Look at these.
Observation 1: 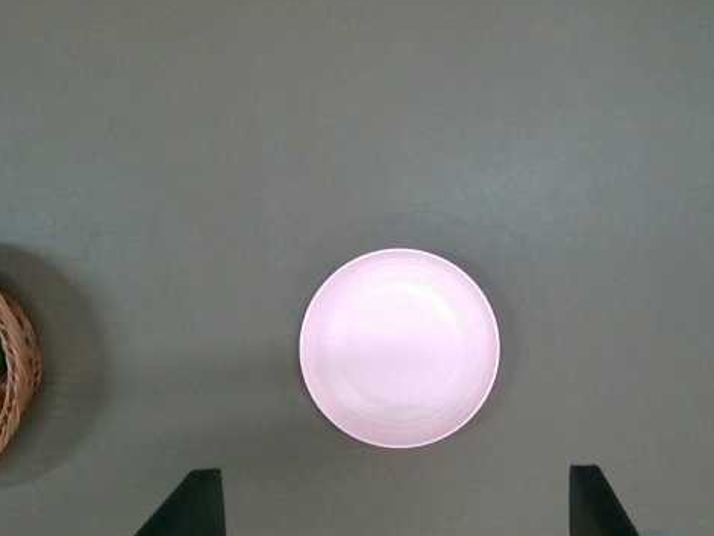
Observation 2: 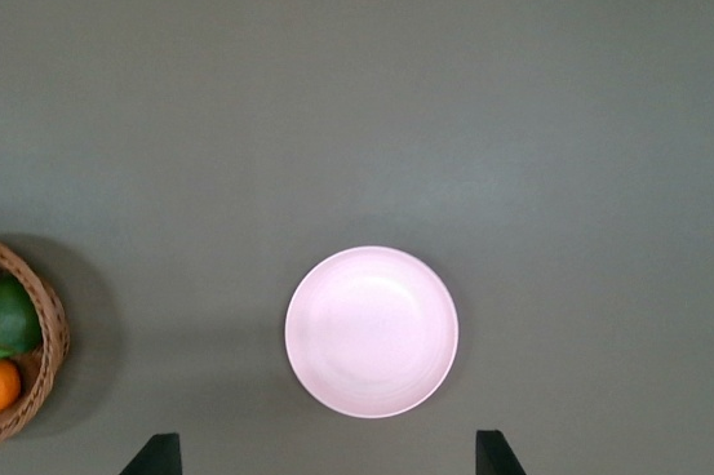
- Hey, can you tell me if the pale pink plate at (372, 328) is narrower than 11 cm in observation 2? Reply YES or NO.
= NO
